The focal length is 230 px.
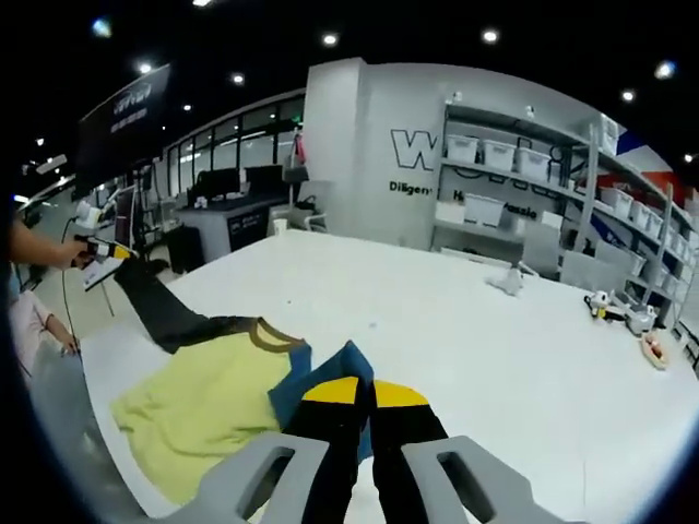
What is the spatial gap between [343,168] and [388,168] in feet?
1.686

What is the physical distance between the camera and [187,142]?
3922 millimetres

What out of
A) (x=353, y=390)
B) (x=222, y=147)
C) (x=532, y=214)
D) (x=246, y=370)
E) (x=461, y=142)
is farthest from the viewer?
(x=222, y=147)

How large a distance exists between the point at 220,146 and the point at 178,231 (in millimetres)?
2849

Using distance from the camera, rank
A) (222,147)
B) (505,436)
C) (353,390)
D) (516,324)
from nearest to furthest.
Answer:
1. (353,390)
2. (505,436)
3. (516,324)
4. (222,147)

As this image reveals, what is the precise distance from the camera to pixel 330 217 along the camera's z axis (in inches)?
103.65

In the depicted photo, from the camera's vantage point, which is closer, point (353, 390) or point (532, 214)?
point (353, 390)

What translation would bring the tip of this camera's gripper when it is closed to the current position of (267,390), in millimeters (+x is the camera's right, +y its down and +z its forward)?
(-169, 140, 199)

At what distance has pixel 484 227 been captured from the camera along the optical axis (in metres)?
1.872

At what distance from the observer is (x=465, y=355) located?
1.414 ft

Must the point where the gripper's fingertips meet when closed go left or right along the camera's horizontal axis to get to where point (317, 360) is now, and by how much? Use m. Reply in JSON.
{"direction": "left", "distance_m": 0.096}

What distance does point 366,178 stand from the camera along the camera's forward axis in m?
2.582

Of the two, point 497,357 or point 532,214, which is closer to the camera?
point 497,357

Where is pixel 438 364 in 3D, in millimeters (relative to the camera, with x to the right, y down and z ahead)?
(150, 179, 412)

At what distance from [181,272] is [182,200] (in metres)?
2.596

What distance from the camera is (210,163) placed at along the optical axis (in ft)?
12.883

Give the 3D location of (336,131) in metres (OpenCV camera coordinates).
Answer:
(-0.280, -1.591, 2.239)

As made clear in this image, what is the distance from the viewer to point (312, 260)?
85.0cm

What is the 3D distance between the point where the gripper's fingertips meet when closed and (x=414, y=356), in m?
0.337

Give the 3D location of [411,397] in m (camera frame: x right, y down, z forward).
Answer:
(0.021, 0.053, 0.087)

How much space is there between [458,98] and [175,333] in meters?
2.317

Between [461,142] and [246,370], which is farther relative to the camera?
[461,142]

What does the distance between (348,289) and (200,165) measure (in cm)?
569.9

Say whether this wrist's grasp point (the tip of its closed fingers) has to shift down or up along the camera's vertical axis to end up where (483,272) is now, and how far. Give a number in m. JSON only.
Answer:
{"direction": "up", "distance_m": 0.058}

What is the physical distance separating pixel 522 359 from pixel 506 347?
53mm

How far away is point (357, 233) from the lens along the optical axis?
2831 mm

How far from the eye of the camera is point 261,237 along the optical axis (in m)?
2.477
